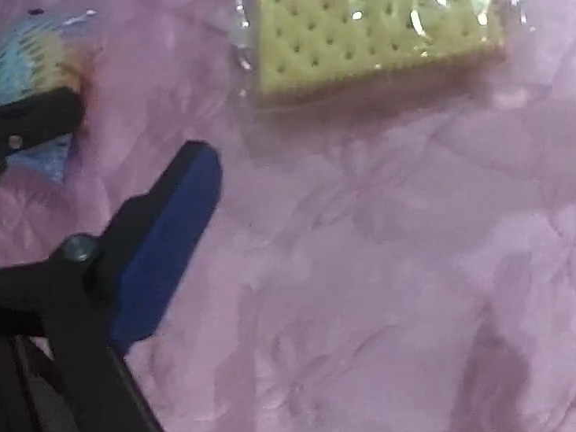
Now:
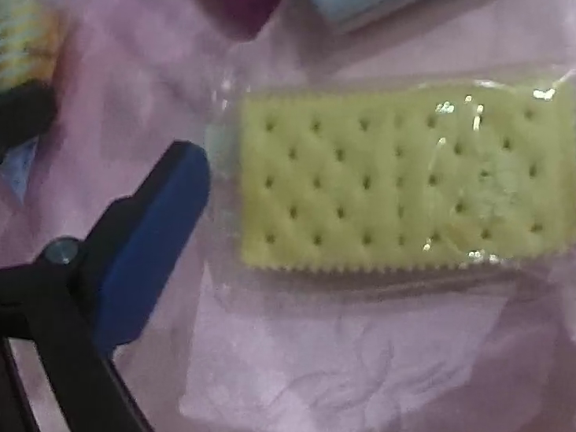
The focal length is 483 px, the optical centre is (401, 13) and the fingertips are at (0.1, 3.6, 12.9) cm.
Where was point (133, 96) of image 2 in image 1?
[159, 34]
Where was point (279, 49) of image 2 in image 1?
out of view
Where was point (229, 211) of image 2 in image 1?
[251, 64]
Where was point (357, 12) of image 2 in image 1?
out of view
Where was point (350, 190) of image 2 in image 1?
[334, 26]
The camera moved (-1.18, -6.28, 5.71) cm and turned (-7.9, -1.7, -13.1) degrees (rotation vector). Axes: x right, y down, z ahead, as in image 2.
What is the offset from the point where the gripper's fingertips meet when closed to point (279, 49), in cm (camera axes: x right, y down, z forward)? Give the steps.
Match in image 1: out of view, so can't triangulate
Depth by eye: about 12.6 cm
Right of the camera = (x - centre x) * depth / focal length = (279 - 401) * 12.6 / 483 = -3.2 cm
Down from the camera = (y - centre y) * depth / focal length = (49 - 13) * 12.6 / 483 = 0.9 cm
From the fingertips = (right, down, depth) - fingertips = (-3.2, 0.9, 12.6) - (0.1, 3.6, 12.9) = (-3.3, -2.7, -0.3) cm
Between the fingers? no
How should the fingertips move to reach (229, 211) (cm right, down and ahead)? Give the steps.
Match in image 1: (251, 64)
Lens distortion: too large to triangulate
Depth by eye: about 11.3 cm
Right of the camera: about -4.5 cm
Down from the camera: about 5.2 cm
From the fingertips = (right, down, depth) - fingertips = (-4.5, 5.2, 11.3) - (0.1, 3.6, 12.9) = (-4.6, 1.6, -1.6) cm
Between the fingers? maybe
